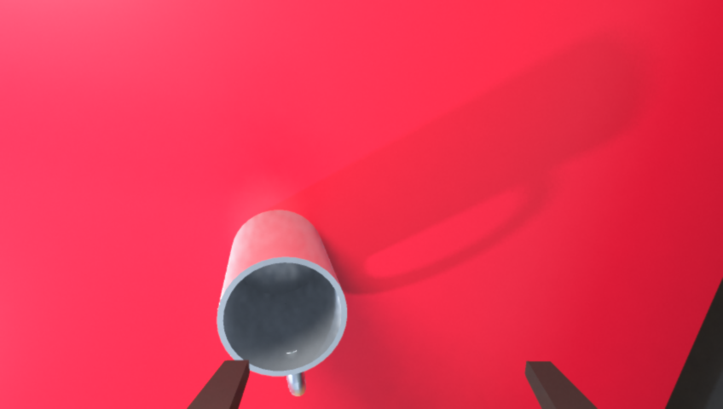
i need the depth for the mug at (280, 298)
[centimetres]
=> The depth is 33.6cm.
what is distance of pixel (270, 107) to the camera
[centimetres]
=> 31.9cm.
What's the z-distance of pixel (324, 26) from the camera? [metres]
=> The depth is 0.315m.
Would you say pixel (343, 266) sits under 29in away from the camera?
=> Yes.
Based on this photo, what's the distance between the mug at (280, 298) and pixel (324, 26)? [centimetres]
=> It's about 19.1cm.
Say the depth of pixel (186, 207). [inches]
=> About 12.7in.
